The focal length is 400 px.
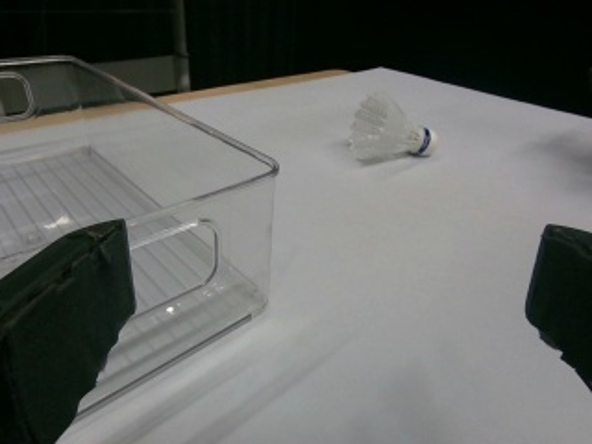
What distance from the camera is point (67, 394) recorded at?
0.216ft

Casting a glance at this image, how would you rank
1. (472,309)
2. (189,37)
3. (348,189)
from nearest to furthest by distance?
(472,309), (348,189), (189,37)

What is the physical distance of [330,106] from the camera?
1.668 feet

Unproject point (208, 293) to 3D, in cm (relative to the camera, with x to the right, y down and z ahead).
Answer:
(-3.8, 3.1, 17.2)

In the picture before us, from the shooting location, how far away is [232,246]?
167mm

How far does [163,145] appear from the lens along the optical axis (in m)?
0.238

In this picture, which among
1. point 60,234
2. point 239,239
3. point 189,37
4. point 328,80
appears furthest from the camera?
point 189,37

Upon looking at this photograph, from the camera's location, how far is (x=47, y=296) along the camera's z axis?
0.061 meters

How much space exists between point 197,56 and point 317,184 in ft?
5.497

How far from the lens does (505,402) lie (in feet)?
0.564

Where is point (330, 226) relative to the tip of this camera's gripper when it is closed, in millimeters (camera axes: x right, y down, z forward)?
(15, -4, 162)

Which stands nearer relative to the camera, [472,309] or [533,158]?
[472,309]

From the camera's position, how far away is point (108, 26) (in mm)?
1646

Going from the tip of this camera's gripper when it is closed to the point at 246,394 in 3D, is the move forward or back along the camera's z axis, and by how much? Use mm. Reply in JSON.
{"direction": "forward", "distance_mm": 51}

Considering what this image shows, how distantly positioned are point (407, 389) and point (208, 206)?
11.5 cm

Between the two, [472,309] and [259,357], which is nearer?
[259,357]

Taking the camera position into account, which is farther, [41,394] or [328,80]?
[328,80]

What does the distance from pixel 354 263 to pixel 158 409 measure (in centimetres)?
13.3

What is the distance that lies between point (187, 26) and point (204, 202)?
5.985 feet

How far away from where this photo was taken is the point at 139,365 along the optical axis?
16.4cm

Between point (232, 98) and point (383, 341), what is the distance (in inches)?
15.72

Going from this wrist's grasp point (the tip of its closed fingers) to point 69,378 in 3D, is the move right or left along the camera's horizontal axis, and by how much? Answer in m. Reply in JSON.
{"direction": "left", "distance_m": 0.047}

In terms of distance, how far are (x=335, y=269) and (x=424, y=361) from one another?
73 millimetres

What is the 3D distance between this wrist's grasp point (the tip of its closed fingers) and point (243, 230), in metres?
0.062

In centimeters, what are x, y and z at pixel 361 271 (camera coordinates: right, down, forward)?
(3.9, 2.9, 23.8)

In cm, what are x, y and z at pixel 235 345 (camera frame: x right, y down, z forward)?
(-2.8, 5.7, 18.5)

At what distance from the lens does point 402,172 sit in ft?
1.174
